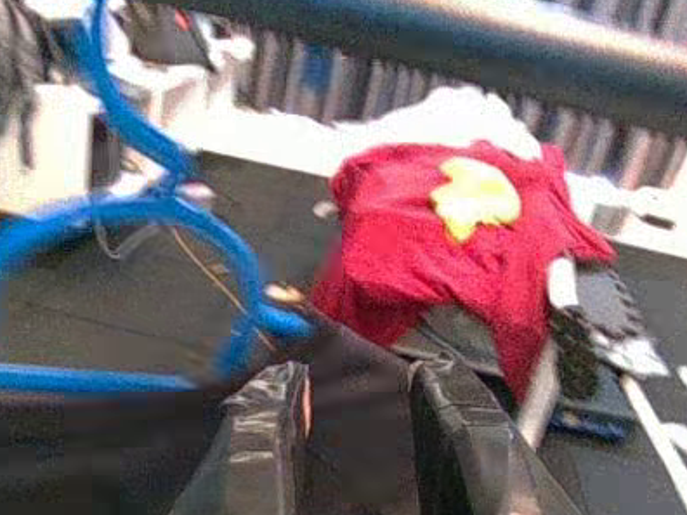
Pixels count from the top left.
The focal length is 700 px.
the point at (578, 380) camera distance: 116.2 cm
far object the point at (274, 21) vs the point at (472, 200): The point at (472, 200)
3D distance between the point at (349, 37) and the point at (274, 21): 1.6 cm
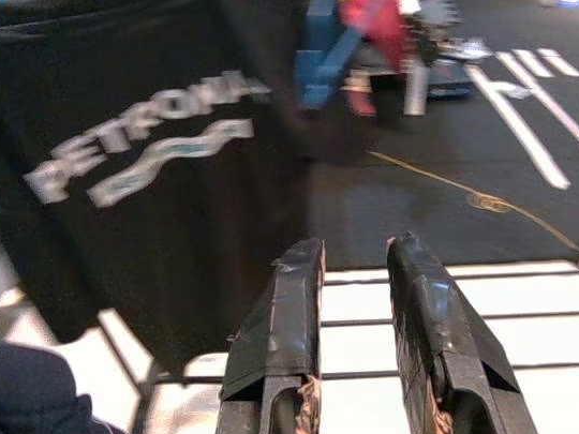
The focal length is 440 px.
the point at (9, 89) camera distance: 33.9 cm
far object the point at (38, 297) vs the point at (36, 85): The point at (38, 297)
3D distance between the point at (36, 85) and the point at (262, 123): 22.0 cm
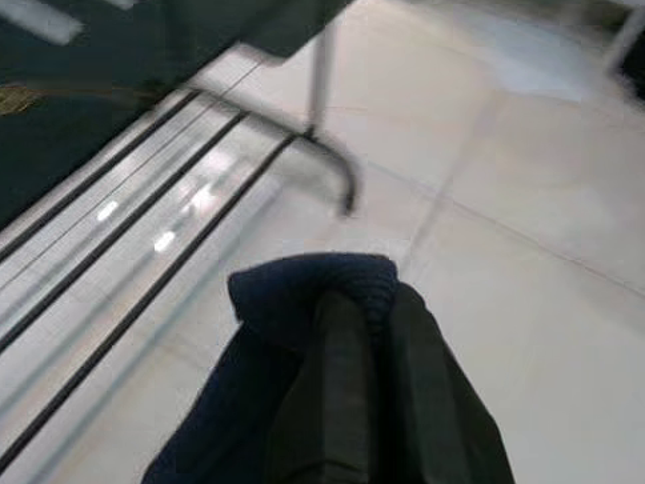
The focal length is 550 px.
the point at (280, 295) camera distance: 10.1 cm
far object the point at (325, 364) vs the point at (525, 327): The point at (525, 327)
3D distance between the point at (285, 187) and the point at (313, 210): 7.6 cm
